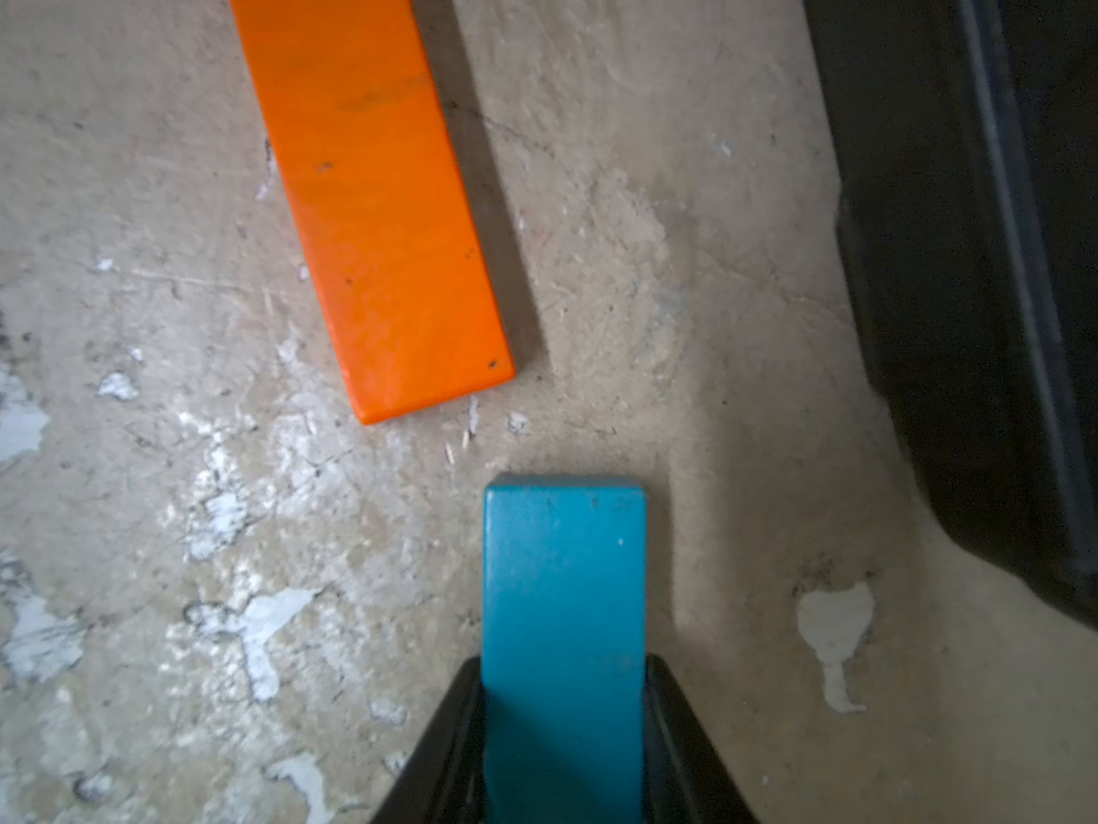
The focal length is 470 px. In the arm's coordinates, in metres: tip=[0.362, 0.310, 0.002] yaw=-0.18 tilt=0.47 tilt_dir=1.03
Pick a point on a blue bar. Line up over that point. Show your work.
Blue bar: at (561, 577)
Where the gripper would land: (560, 685)
Error right in the picture ≈ -0.002 m
Error up in the picture ≈ 0.024 m
Picture right, in the arm's axes = (cos(yaw), sin(yaw)) = (cos(-0.18), sin(-0.18)) = (0.984, -0.179)
Picture up, in the arm's axes = (-sin(yaw), cos(yaw)) = (0.179, 0.984)
Move = error right × picture right + error up × picture up = -0.002 × (0.984, -0.179) + 0.024 × (0.179, 0.984) = (0.002, 0.024) m
New position = tip + move = (0.362, 0.310) + (0.002, 0.024) = (0.364, 0.334) m
Length of the move = √(0.002² + 0.024²) = 0.024 m
Lined up before the move (within 0.02 m)? 0.024 ≥ 0.02, so no
